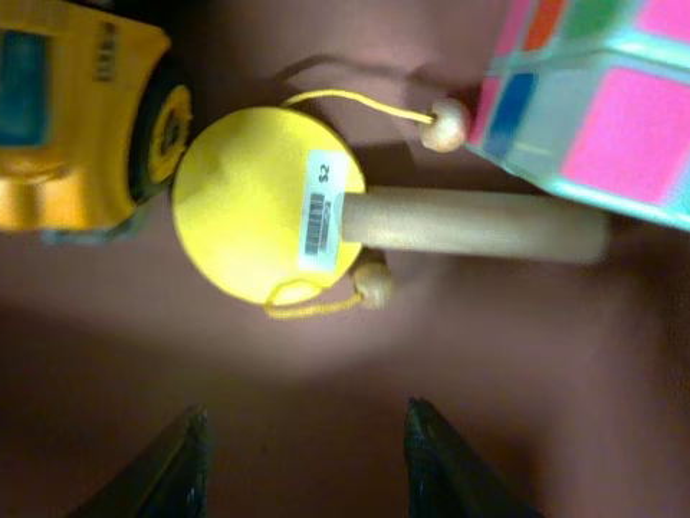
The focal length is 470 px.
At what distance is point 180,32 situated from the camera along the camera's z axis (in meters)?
0.110

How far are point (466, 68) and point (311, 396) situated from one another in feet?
0.334

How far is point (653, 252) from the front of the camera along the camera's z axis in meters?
0.126

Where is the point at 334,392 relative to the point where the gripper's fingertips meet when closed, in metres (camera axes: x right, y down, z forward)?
(0.007, 0.007, 0.051)

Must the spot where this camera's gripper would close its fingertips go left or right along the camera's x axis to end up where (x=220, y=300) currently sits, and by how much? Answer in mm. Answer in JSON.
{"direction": "left", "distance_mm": 26}

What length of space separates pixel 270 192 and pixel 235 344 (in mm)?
51

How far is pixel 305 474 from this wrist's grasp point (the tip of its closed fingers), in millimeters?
72

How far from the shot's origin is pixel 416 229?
11.4cm

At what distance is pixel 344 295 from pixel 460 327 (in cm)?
3.4

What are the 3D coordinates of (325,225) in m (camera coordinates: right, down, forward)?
(-0.005, -0.009, 0.118)

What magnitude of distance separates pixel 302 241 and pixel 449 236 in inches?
1.41

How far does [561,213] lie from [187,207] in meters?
0.090

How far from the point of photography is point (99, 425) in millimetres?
150

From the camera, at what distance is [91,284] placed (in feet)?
0.436

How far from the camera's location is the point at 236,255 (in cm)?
12.1

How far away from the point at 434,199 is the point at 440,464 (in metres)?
0.064

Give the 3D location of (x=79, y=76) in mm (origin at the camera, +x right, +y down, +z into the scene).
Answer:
(-43, -30, 71)

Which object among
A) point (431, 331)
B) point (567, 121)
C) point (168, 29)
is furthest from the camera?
point (431, 331)

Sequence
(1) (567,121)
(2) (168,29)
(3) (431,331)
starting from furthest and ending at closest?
(3) (431,331), (2) (168,29), (1) (567,121)

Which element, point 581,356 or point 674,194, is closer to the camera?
point 674,194

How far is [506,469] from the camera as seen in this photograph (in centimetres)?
15.1

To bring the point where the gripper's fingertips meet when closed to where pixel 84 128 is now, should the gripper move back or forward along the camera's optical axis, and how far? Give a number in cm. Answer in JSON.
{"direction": "back", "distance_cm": 1.8}

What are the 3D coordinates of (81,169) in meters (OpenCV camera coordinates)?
(-0.048, -0.016, 0.080)

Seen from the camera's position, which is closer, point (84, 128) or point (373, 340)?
point (84, 128)

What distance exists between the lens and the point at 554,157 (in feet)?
0.220

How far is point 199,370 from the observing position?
0.143m
